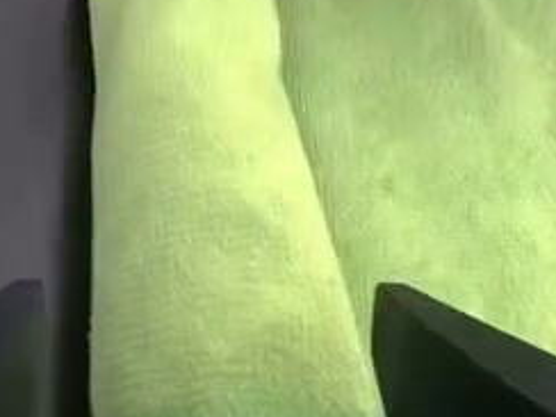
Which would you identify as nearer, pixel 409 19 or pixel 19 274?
pixel 19 274

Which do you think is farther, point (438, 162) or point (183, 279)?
point (438, 162)

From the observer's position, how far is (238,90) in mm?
152

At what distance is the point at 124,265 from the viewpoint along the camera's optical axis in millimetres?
139

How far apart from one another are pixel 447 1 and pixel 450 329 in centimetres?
15.5

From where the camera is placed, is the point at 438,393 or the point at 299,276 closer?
the point at 438,393

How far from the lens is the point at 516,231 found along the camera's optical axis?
8.14 inches

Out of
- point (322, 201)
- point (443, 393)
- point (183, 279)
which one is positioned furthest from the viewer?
point (322, 201)

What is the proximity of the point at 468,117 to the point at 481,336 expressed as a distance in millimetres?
132

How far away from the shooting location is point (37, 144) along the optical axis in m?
0.165

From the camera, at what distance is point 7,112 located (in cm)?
16.5

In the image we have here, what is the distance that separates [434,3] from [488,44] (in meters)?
0.020

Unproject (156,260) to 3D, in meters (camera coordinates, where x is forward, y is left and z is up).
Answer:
(0.137, 0.023, -0.010)

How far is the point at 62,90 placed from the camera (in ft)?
0.567

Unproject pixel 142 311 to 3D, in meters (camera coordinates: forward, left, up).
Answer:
(0.134, 0.025, -0.019)

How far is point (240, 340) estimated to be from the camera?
131 mm

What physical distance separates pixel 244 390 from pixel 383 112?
100mm

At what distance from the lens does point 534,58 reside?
0.759 ft

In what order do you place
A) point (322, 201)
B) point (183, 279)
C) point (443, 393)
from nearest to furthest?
point (443, 393), point (183, 279), point (322, 201)

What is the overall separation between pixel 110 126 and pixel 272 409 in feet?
0.214

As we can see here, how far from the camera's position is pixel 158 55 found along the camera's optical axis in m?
0.150

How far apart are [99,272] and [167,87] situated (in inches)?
1.56

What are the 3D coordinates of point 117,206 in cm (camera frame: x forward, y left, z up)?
(14.4, 3.2, 0.0)
